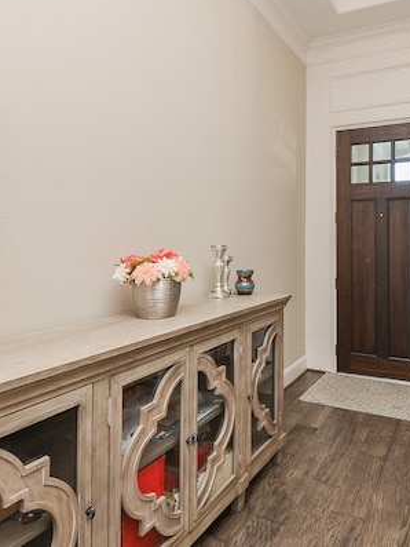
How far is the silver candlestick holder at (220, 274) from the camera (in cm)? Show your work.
Edges: (221, 244), (221, 298)
Physical span: about 30.6 cm
Span in the image = 298 - 244 = 54 px
Focal length: about 410 px
Depth = focal length * physical span / span in the image = 410 * 30.6 / 54 = 232.3 cm
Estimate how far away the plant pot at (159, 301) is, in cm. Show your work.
Edges: (131, 294), (181, 294)
Physical span: about 19.4 cm
Span in the image = 181 - 131 = 50 px
Depth = focal length * physical span / span in the image = 410 * 19.4 / 50 = 159.1 cm
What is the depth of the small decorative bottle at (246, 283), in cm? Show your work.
Edges: (244, 269), (244, 295)
Physical span: about 15.2 cm
Span in the image = 295 - 269 = 26 px
Depth = focal length * physical span / span in the image = 410 * 15.2 / 26 = 239.7 cm
